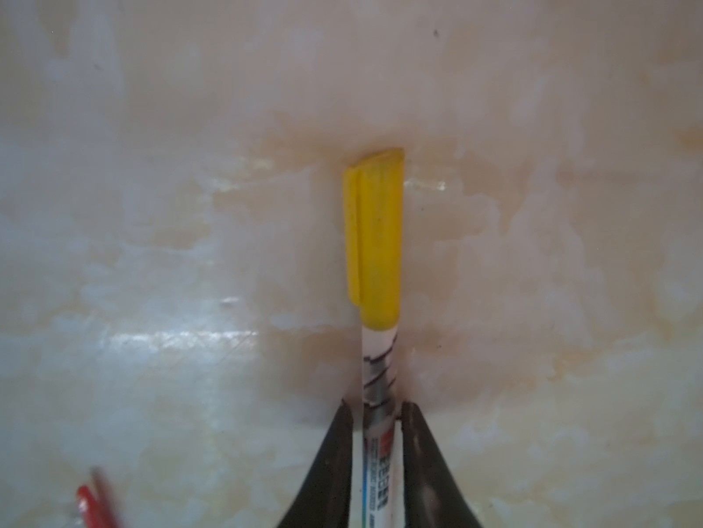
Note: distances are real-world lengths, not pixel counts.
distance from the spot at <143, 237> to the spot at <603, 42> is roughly 125 millimetres
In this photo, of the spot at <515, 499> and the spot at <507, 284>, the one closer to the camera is the spot at <507, 284>.
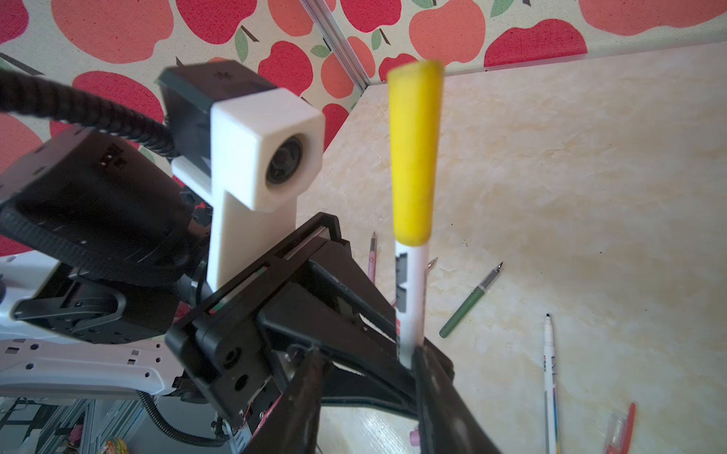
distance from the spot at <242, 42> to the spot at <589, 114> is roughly 728 millimetres
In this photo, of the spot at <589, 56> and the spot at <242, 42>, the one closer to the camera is the spot at <589, 56>.
